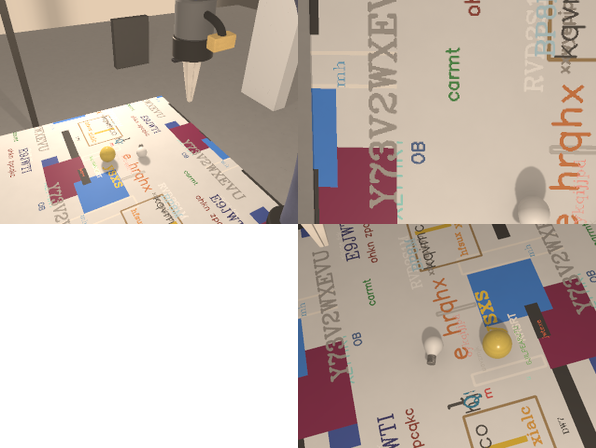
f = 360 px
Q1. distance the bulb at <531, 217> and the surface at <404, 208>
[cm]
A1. That's roughly 11.4 cm.

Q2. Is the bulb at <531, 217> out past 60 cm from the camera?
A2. no

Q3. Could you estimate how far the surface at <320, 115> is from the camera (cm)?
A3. Estimated at 32.3 cm.

